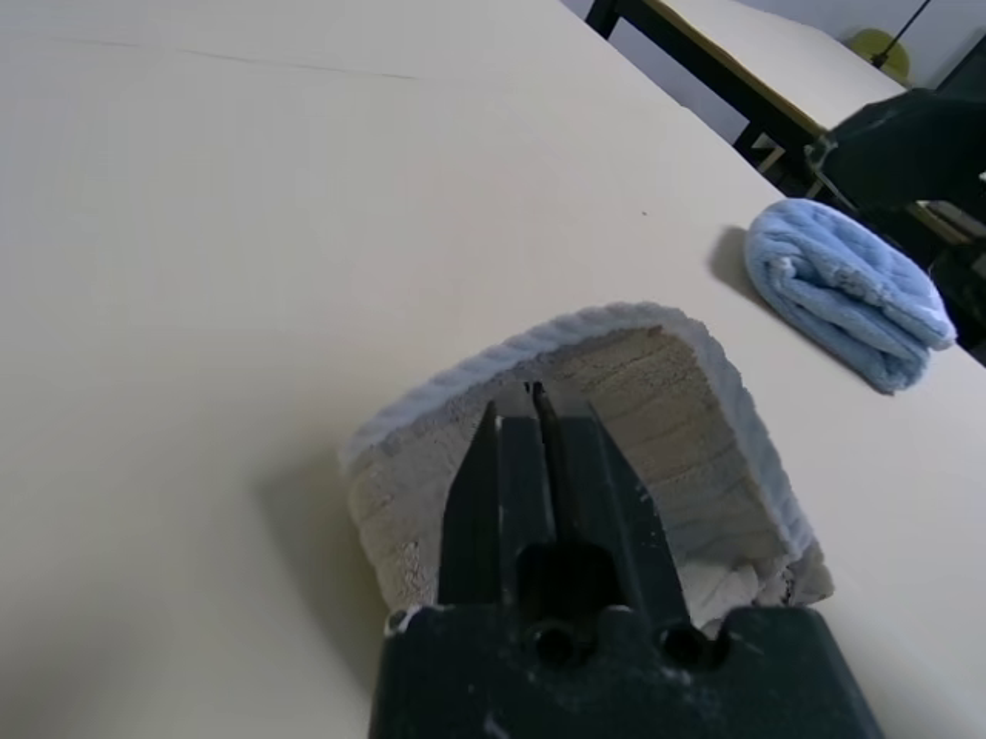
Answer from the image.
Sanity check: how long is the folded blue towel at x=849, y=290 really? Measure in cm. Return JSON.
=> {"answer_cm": 15.4}
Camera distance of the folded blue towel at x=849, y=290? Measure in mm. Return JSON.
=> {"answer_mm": 432}
